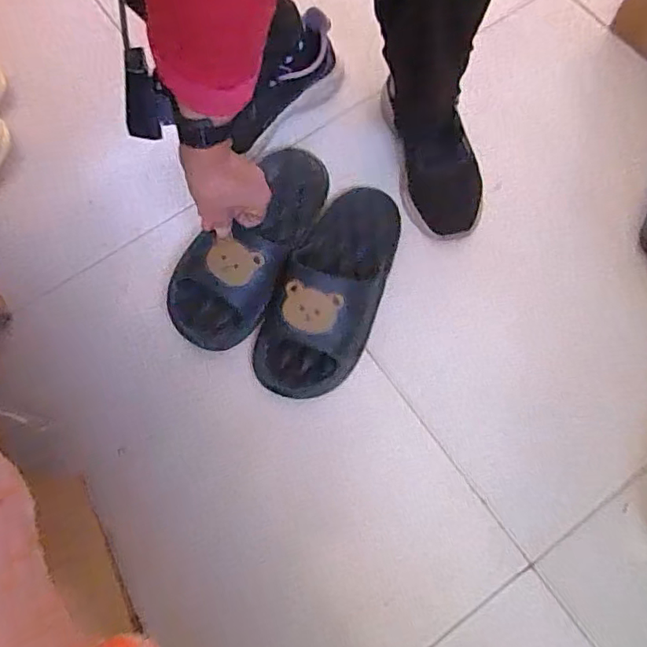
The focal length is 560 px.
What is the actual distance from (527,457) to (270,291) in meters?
0.367

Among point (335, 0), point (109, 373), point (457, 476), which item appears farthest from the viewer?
point (335, 0)

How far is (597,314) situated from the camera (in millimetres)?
762

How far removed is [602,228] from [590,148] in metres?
0.128

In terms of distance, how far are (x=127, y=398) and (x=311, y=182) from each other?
1.200 feet

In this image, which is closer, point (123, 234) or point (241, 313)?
point (241, 313)

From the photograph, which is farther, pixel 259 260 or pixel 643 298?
pixel 643 298

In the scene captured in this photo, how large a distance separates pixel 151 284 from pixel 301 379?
9.78 inches

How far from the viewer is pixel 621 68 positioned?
2.674ft

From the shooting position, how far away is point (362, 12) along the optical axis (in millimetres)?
799

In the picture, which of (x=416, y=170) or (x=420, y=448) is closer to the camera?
(x=420, y=448)

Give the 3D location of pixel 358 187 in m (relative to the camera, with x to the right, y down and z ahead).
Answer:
(0.047, -0.182, 0.745)

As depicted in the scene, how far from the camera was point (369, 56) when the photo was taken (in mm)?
812

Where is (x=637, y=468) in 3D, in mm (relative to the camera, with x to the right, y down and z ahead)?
(361, 167, 642)

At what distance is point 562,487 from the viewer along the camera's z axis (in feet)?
2.125

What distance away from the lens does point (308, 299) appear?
628 mm

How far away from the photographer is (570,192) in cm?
85.2

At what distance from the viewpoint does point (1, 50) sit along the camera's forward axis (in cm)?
91.7

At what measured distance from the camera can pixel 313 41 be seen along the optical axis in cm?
74.2

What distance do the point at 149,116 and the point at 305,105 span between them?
0.335m

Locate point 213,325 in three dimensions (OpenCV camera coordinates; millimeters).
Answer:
(-130, 3, 656)

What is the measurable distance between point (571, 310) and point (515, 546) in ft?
1.114

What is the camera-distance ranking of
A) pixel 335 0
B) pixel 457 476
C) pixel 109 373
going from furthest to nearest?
pixel 335 0, pixel 109 373, pixel 457 476
